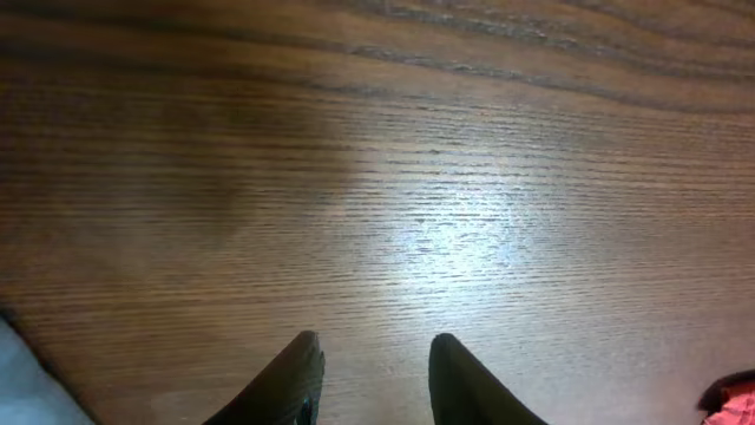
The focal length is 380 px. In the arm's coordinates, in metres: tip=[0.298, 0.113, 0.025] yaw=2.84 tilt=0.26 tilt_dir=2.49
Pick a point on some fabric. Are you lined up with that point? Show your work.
Fabric: at (38, 403)
Where the gripper would land: (347, 267)
Error right in the image ≈ -0.099 m
Error up in the image ≈ -0.034 m
Image right, in the arm's axes = (cos(yaw), sin(yaw)) = (cos(2.84), sin(2.84)) = (-0.955, 0.297)
Image up, in the arm's axes = (-sin(yaw), cos(yaw)) = (-0.297, -0.955)
Move = error right × image right + error up × image up = -0.099 × (-0.955, 0.297) + (-0.034) × (-0.297, -0.955) = (0.105, 0.003) m
Target = tip + move = (0.298, 0.113) + (0.105, 0.003) = (0.403, 0.116) m
Length of the move = √(0.105² + 0.003²) = 0.105 m
Lined up (within 0.02 m)? 0.105 ≥ 0.02, so no
